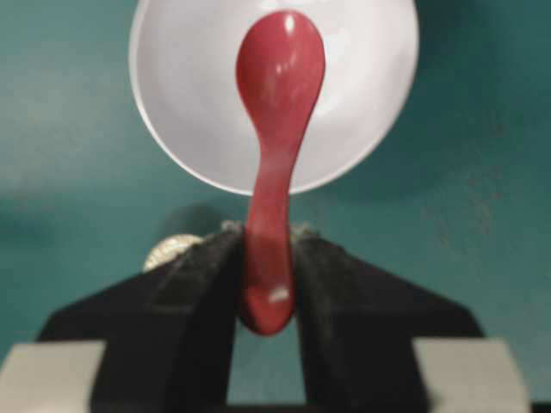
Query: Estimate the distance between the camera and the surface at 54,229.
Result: 39.9cm.
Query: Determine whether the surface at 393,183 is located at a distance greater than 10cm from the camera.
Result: Yes.
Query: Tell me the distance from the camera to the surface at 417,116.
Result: 32.7cm.
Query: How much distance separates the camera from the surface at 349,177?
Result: 34.1cm.
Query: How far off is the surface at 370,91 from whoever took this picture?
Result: 30.1cm.
